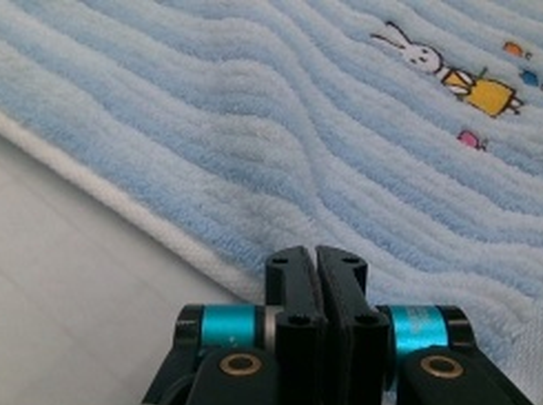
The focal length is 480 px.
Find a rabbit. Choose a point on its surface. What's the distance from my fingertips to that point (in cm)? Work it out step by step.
Where the fingertips would meet: pixel (308, 292), depth: about 11.2 cm
Rabbit: pixel (479, 91), depth: about 17.3 cm
Forward = object depth - fingertip depth = 17.3 - 11.2 = 6.1 cm
Right of the fingertips: about 6.8 cm
Down from the fingertips: about -6.9 cm
Distance = sqrt(forward^2 + right^2 + down^2) = sqrt(6.1^2 + 6.8^2 + (-6.9)^2) = 11.4 cm
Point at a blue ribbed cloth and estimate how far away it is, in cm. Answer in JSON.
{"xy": [411, 133], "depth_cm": 15.5}
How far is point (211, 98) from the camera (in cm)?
14.6
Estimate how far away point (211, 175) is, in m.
0.133
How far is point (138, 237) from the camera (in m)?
0.122
